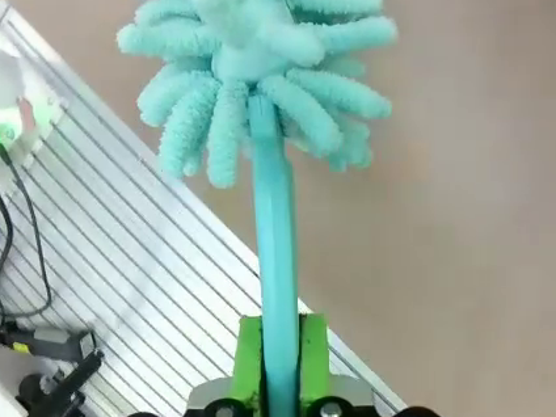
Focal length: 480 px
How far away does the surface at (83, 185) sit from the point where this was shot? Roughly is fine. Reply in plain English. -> Approximately 640 millimetres.
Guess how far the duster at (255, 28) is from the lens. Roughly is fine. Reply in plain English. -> 96 millimetres, roughly.
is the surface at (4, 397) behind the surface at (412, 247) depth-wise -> Yes.
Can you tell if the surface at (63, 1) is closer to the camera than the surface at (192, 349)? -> Yes.
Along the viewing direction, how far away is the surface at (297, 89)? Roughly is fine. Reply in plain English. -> Roughly 100 millimetres.
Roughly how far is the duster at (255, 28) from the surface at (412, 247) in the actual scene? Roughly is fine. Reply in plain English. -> roughly 367 millimetres
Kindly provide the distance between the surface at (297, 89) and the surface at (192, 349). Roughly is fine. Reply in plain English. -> Straight line: 622 millimetres.
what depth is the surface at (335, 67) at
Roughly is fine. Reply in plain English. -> 110 millimetres from the camera.
